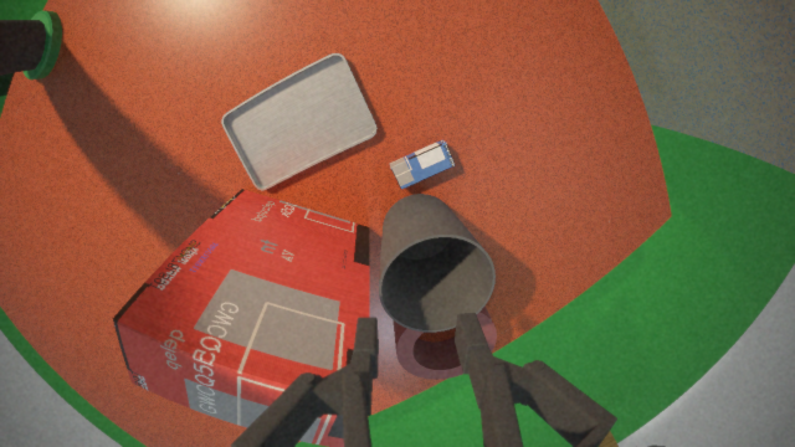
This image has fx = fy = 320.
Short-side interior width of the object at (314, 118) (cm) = 7.8 centimeters
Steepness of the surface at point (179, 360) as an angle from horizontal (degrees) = 0°
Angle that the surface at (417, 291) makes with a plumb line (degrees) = 4°
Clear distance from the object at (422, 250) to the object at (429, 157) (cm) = 1.2 centimeters
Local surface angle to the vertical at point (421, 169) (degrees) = 90°
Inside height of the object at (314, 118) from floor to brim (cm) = 0.8 centimeters
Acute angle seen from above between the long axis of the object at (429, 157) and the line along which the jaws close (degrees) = 24°
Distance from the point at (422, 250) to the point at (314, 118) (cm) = 16.6 centimeters
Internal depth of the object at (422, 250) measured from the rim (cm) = 10.1 centimeters
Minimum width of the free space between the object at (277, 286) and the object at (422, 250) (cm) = 0.7 centimeters
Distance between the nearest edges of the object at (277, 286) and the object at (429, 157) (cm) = 5.2 centimeters
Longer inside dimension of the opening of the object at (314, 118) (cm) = 12.2 centimeters
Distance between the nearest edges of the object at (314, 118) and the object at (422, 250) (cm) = 6.5 centimeters
